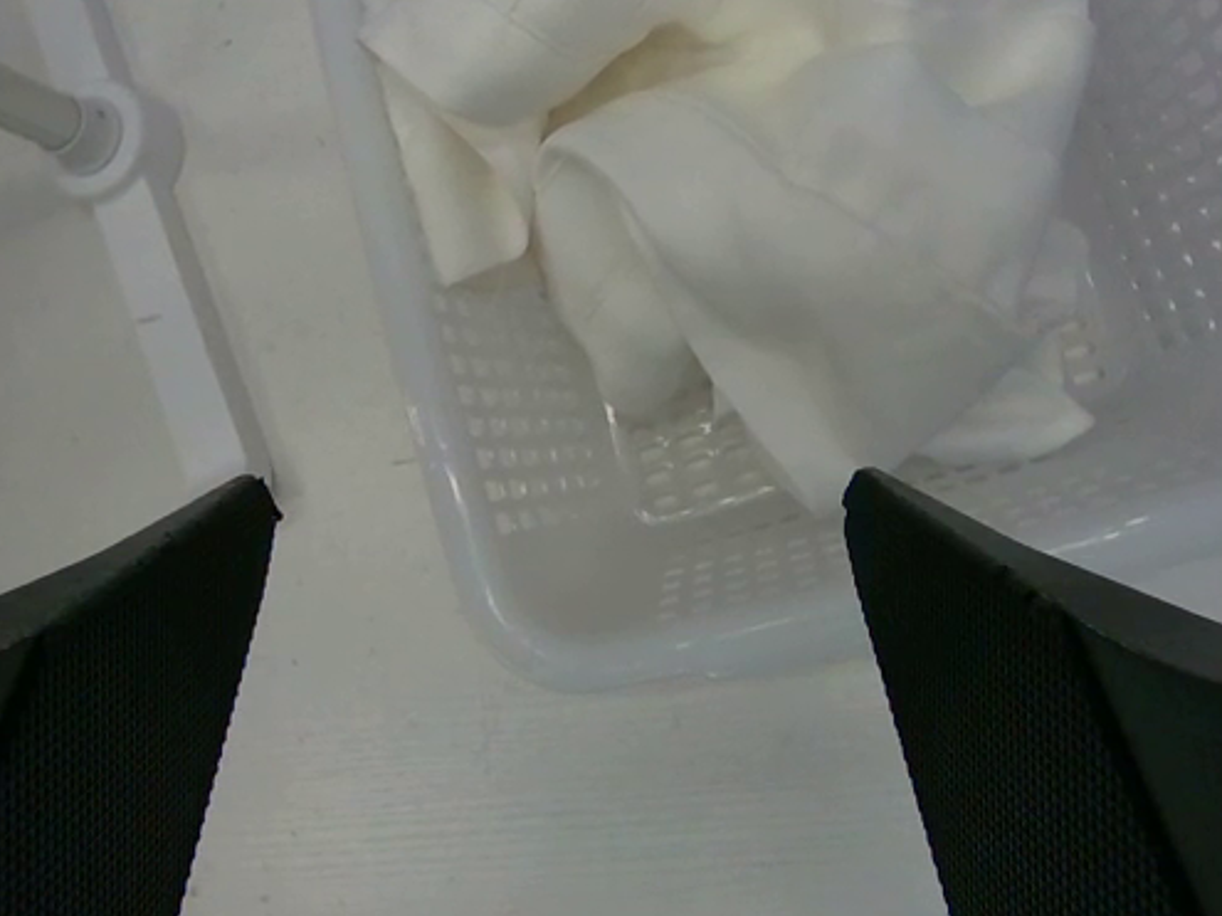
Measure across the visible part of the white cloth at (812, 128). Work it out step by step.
True span ~ 19.2 cm
Endpoints: (396, 128), (1070, 128)
Apparent span = 1070 - 396 = 674 px
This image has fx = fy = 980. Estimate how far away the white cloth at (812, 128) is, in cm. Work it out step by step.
Depth = focal length * true span / apparent span = 980 * 19.2 / 674 = 27.9 cm
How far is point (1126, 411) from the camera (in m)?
0.324
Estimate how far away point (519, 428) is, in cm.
32.0
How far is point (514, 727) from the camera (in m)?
0.373
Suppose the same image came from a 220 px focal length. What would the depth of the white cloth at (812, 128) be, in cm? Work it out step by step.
Depth = focal length * true span / apparent span = 220 * 19.2 / 674 = 6.3 cm
